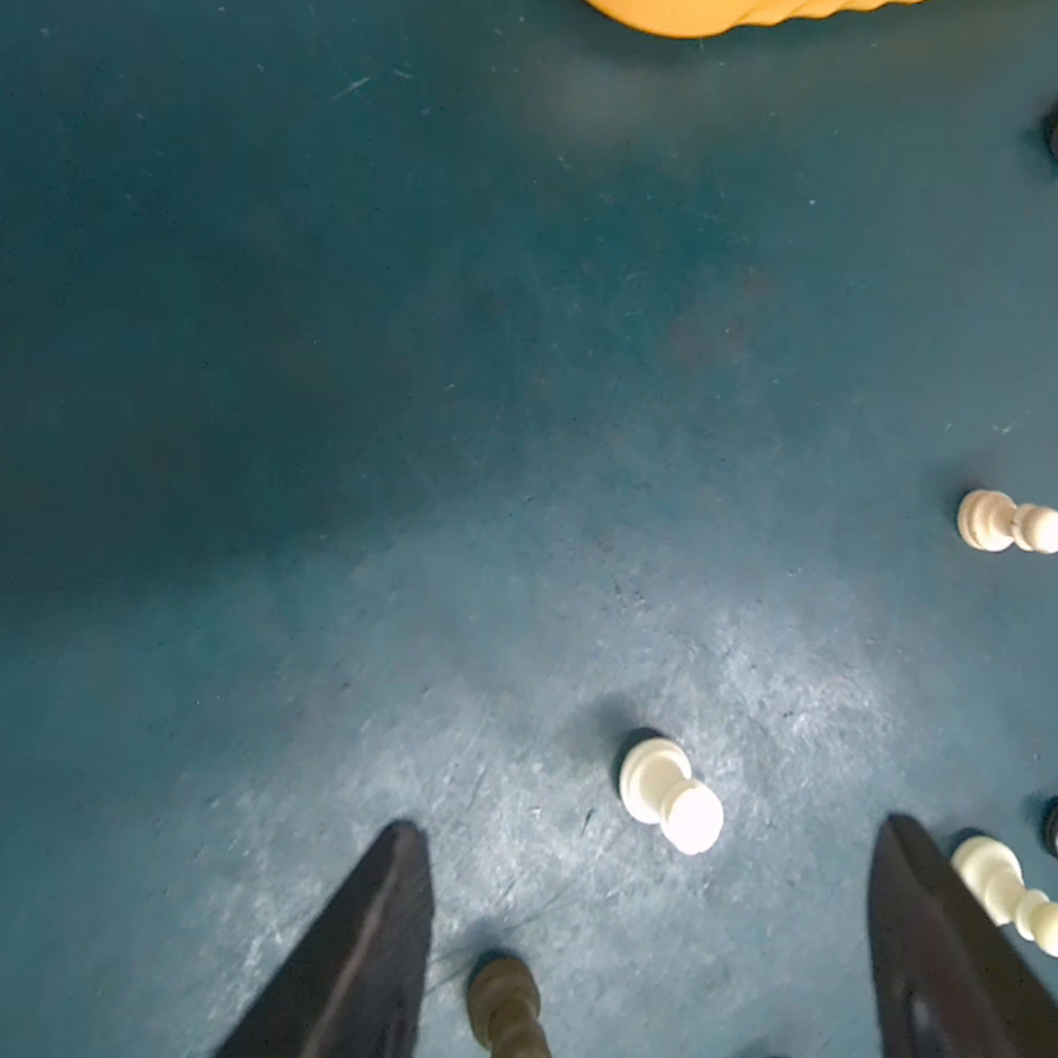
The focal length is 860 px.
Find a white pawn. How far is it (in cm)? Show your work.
Pixel: (672, 797)
Endpoints: (631, 748), (706, 850)
Apparent size = sqrt((706 - 631)^2 + (850 - 748)^2) = 127 px
True size: about 2.7 cm
Distance from the camera = focal length * true size / apparent size = 860 * 2.7 / 127 = 18.3 cm
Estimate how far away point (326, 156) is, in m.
0.18
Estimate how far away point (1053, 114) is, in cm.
25.6
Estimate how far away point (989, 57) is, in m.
0.25
